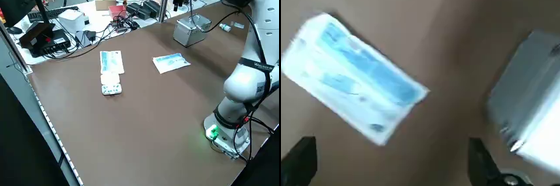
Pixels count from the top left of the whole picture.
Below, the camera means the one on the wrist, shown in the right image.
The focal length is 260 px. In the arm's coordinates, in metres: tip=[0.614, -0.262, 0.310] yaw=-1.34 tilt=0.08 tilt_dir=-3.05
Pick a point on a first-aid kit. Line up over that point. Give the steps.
First-aid kit: at (555, 107)
Spot straight below the gripper: (407, 51)
Offset right in the image ≈ 0.184 m
Offset up in the image ≈ -0.042 m
Image right, in the arm's axes = (cos(yaw), sin(yaw)) = (cos(-1.34), sin(-1.34)) = (0.229, -0.973)
Image up, in the arm's axes = (-sin(yaw), cos(yaw)) = (0.973, 0.229)
Move = offset right · image right + offset up · image up = 0.184 · (0.229, -0.973) + (-0.042) · (0.973, 0.229) = (0.001, -0.189) m
New position = tip + move = (0.614, -0.262) + (0.001, -0.189) = (0.615, -0.451) m
Distance to move = √(0.001² + (-0.189)²) = 0.189 m
Lined up before moving (within 0.02 m)? 0.189 ≥ 0.02, so no
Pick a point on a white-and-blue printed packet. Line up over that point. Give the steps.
White-and-blue printed packet: at (353, 77)
Spot straight below the gripper: (407, 51)
Offset right in the image ≈ -0.097 m
Offset up in the image ≈ -0.047 m
Image right, in the arm's axes = (cos(yaw), sin(yaw)) = (cos(-1.34), sin(-1.34)) = (0.229, -0.973)
Image up, in the arm's axes = (-sin(yaw), cos(yaw)) = (0.973, 0.229)
Move = offset right · image right + offset up · image up = -0.097 · (0.229, -0.973) + (-0.047) · (0.973, 0.229) = (-0.068, 0.084) m
New position = tip + move = (0.614, -0.262) + (-0.068, 0.084) = (0.546, -0.178) m
Distance to move = √((-0.068)² + 0.084²) = 0.108 m
Lined up before moving (within 0.02 m)? 0.108 ≥ 0.02, so no
